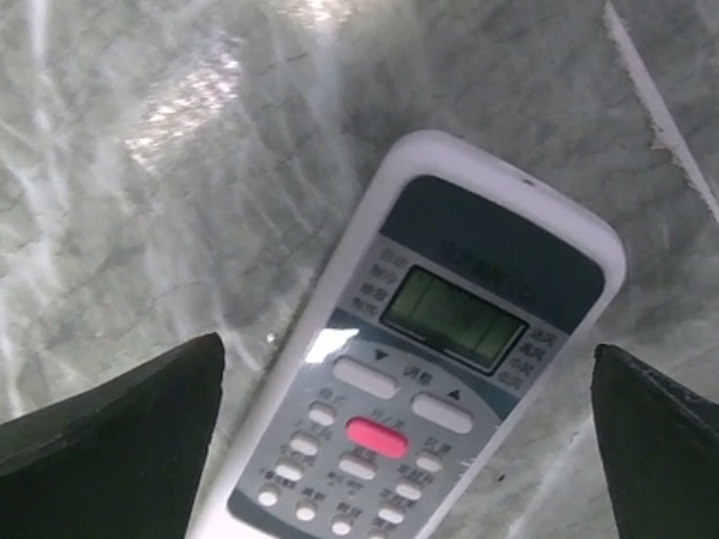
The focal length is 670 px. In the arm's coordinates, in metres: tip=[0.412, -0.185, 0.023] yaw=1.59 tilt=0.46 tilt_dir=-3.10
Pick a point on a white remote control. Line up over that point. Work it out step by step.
White remote control: pixel (466, 274)
Spot straight below the gripper: (406, 357)
Gap right in the picture ≈ 0.012 m
Gap up in the picture ≈ 0.024 m
Picture right, in the arm's axes = (cos(yaw), sin(yaw)) = (cos(1.59), sin(1.59)) = (-0.019, 1.000)
Picture up, in the arm's axes = (-sin(yaw), cos(yaw)) = (-1.000, -0.019)
Move = gap right × picture right + gap up × picture up = 0.012 × (-0.019, 1.000) + 0.024 × (-1.000, -0.019) = (-0.024, 0.012) m
Target = tip + move = (0.412, -0.185) + (-0.024, 0.012) = (0.388, -0.173) m
Distance to move = √((-0.024)² + 0.012²) = 0.027 m
Lined up to begin with (within 0.02 m)? 0.027 ≥ 0.02, so no
